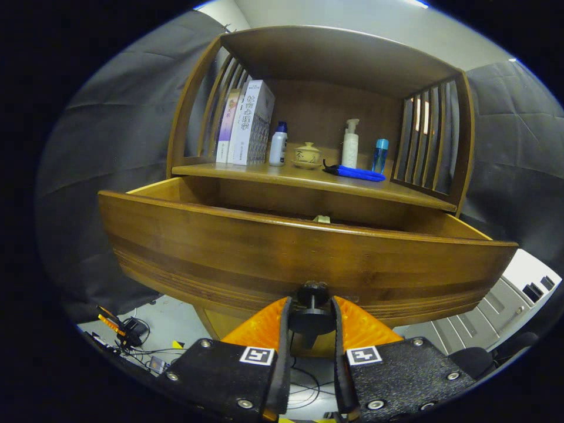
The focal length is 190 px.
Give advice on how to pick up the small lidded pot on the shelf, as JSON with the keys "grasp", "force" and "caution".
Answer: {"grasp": "around the body, below the lid", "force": "gentle", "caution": "keep it upright so the lid doesn't fall off"}
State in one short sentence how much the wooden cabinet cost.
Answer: I can't tell the cabinet's price from a photo.
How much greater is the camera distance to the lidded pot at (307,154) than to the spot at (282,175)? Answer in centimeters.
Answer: 16.0
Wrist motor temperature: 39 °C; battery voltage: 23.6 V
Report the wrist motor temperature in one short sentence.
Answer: The wrist motor temperature is 39 °C.
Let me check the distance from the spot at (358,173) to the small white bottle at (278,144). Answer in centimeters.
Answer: 21.5
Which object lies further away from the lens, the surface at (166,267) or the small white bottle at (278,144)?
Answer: small white bottle at (278,144)
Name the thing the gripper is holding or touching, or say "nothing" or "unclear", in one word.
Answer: Unclear
